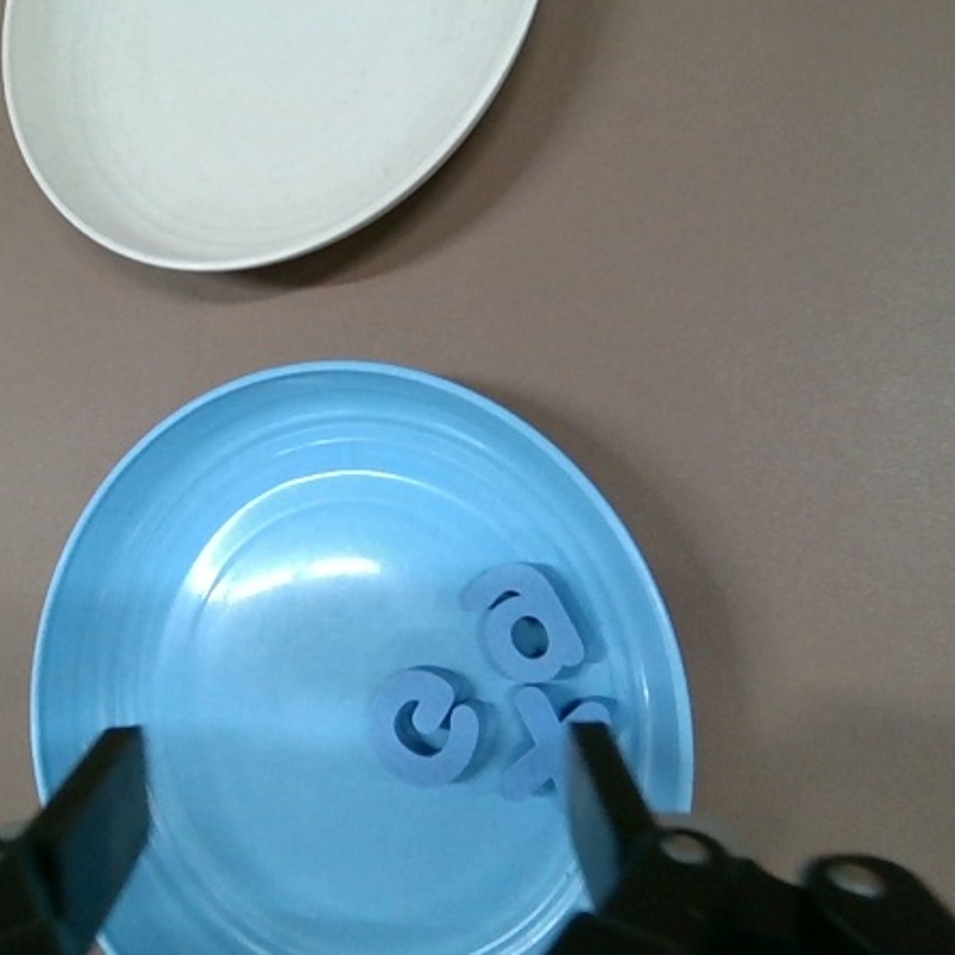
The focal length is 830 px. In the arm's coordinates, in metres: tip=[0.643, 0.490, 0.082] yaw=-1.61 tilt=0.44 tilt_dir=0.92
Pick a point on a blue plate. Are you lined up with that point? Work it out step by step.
Blue plate: at (275, 569)
Where the gripper would land: (475, 684)
Gap right in the image ≈ -0.069 m
Gap up in the image ≈ 0.032 m
Image right, in the arm's axes = (cos(yaw), sin(yaw)) = (cos(-1.61), sin(-1.61)) = (-0.039, -0.999)
Image up, in the arm's axes = (-sin(yaw), cos(yaw)) = (0.999, -0.039)
Move = gap right × image right + gap up × image up = -0.069 × (-0.039, -0.999) + 0.032 × (0.999, -0.039) = (0.035, 0.068) m
New position = tip + move = (0.643, 0.490) + (0.035, 0.068) = (0.678, 0.558) m
Length of the move = √(0.035² + 0.068²) = 0.076 m
Lined up (within 0.02 m)? 0.076 ≥ 0.02, so no
